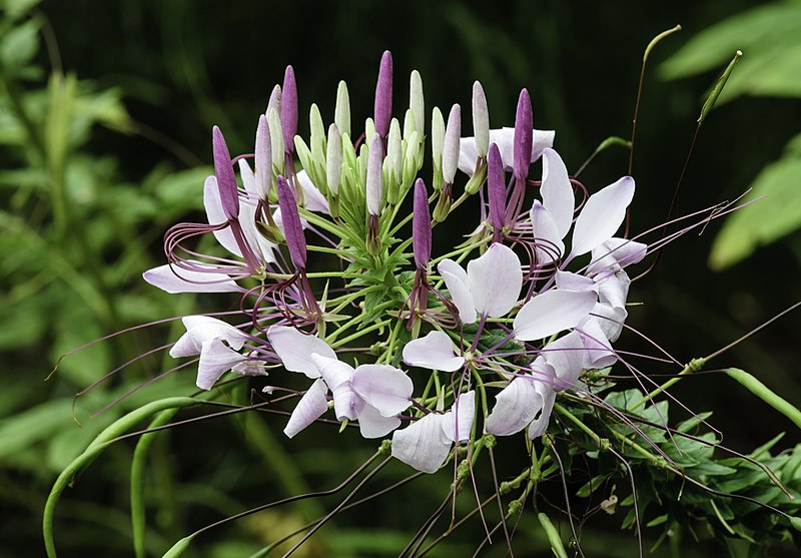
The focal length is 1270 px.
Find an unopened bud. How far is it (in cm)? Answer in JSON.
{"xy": [383, 95], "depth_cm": 33.7}
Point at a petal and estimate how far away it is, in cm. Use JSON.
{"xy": [189, 280], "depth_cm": 34.0}
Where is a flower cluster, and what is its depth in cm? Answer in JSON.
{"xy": [396, 281], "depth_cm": 33.6}
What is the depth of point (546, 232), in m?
0.313
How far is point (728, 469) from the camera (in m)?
0.324
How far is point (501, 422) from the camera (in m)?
0.296
